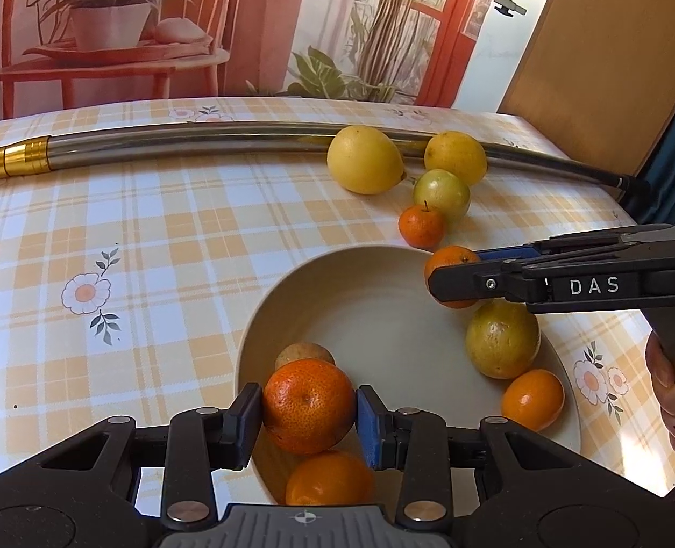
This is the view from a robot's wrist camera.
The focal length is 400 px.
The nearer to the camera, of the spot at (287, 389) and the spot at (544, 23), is the spot at (287, 389).
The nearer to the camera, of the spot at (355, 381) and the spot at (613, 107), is the spot at (355, 381).
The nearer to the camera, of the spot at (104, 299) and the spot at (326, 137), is the spot at (104, 299).
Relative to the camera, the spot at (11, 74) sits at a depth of 47.5 centimetres.
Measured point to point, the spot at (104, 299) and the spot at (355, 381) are 14.9 centimetres apart.
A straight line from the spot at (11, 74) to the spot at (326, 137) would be 62.9 centimetres long.
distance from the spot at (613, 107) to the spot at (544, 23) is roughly 20.0 centimetres
